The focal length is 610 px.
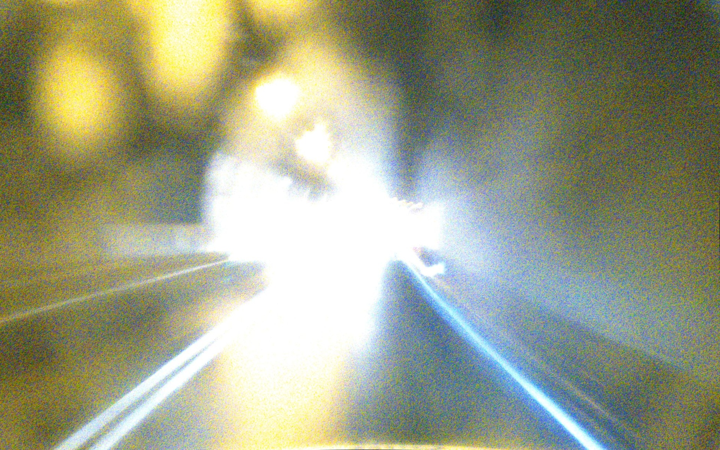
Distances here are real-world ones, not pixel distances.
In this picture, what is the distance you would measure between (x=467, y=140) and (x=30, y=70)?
38.4 feet

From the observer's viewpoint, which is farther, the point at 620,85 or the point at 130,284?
the point at 130,284

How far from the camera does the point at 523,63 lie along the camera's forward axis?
10920 mm

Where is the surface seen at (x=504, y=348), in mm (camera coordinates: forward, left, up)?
(7191, -1643, -1437)

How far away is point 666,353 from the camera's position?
20.4ft

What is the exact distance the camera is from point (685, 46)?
6.11 meters

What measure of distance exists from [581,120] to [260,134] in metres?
18.4

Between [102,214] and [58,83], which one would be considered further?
[102,214]

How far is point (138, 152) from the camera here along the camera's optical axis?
79.8ft

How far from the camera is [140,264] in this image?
2028cm

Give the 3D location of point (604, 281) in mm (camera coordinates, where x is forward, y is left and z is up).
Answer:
(8092, -3189, -771)

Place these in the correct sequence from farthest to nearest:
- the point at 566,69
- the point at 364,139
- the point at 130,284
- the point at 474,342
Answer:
the point at 364,139 > the point at 130,284 > the point at 566,69 > the point at 474,342

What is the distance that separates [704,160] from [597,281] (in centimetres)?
266

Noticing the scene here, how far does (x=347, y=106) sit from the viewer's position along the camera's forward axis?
1872 cm

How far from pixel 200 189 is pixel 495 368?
71.4 ft

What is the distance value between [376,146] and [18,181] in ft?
53.7

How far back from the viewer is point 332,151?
31443 millimetres

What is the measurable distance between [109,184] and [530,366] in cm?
1989

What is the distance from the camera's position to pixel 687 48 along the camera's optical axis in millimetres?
6047

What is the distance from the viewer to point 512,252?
13179 millimetres

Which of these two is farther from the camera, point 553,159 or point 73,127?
point 73,127

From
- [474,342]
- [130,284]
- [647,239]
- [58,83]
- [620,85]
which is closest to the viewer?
[647,239]

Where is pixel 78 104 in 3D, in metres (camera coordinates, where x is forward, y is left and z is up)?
(18.14, 8.60, 3.33)
